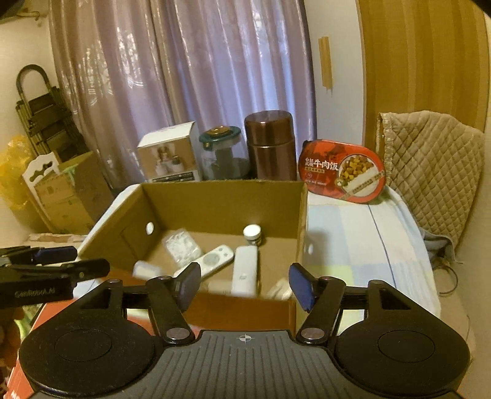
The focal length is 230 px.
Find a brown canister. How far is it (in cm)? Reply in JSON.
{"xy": [268, 129], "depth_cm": 45.4}
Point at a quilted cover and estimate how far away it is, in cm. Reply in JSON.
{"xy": [433, 155], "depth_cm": 44.1}
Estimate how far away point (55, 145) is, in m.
1.255
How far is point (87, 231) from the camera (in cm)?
107.3
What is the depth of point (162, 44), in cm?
100.6
